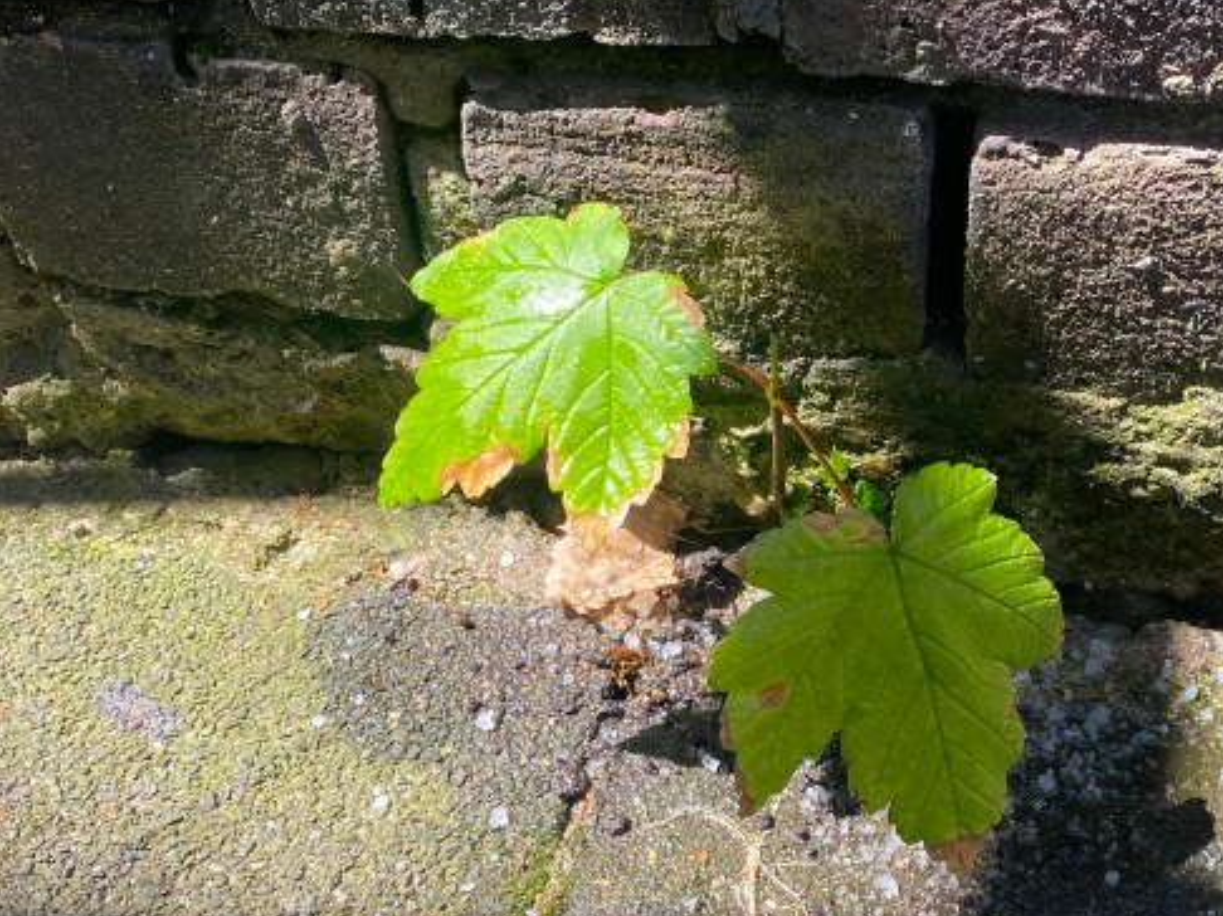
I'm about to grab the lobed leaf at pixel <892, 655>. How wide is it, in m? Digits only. 0.076
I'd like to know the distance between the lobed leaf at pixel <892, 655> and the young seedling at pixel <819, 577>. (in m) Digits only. 0.020
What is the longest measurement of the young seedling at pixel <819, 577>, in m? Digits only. 0.143
